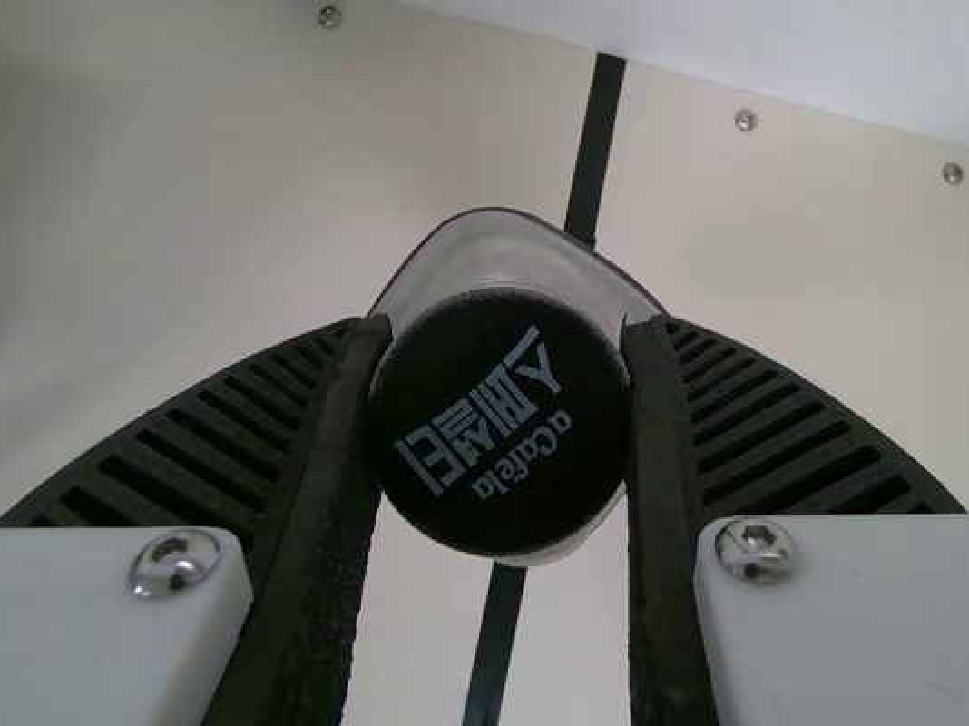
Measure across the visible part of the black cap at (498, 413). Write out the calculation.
True size ≈ 3.8 cm
Edge pixels: (498, 287), (498, 556)
Size in the image = 556 - 287 = 269 px
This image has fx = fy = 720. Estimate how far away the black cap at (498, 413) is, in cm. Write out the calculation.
Distance = focal length × true size / size in the image = 720 × 3.8 / 269 = 10.2 cm
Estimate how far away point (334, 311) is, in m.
0.39
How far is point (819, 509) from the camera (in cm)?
7.5
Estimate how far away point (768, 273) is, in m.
0.42
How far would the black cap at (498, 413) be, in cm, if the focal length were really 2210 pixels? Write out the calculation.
Distance = focal length × true size / size in the image = 2210 × 3.8 / 269 = 31.2 cm
